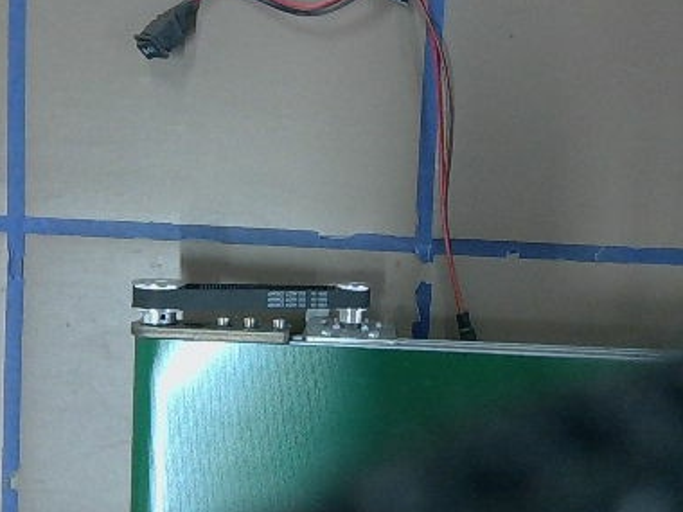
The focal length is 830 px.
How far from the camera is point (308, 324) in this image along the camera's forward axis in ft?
1.462

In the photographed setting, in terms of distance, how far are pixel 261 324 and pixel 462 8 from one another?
0.706 feet

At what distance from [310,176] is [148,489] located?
0.193m

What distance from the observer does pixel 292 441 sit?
0.434m

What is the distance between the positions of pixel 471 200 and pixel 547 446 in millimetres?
354

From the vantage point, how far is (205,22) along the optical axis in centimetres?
48.1

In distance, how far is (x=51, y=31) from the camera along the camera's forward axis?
483 mm

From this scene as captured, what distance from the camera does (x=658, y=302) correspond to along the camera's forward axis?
1.614ft

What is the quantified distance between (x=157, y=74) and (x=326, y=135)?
0.103 m

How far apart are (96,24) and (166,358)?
0.654ft

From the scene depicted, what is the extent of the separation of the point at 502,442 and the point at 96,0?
416mm

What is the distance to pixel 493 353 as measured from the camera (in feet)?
1.407

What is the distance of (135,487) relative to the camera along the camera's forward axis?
1.441ft

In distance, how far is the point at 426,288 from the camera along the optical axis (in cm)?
49.3

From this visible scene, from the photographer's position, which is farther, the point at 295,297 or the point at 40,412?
the point at 40,412

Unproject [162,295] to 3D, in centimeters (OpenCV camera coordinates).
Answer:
(-9.1, 2.0, 42.9)

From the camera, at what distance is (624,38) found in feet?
1.568

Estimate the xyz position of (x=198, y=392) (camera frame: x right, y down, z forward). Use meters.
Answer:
(-0.073, 0.070, 0.432)

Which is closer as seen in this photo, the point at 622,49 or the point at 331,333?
the point at 331,333

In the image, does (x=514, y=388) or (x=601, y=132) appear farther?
(x=601, y=132)

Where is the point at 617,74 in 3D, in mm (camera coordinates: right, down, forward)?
(161, -106, 480)
